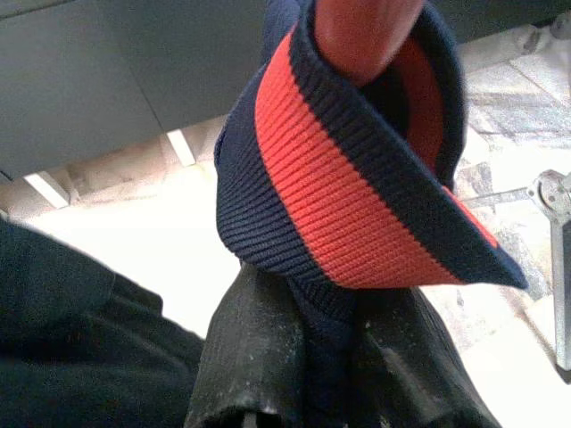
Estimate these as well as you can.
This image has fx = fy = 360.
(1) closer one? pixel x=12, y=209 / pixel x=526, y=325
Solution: Pixel x=526, y=325.
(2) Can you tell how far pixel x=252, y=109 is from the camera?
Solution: 6.1 cm.
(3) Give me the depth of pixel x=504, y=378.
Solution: 64.7 cm.
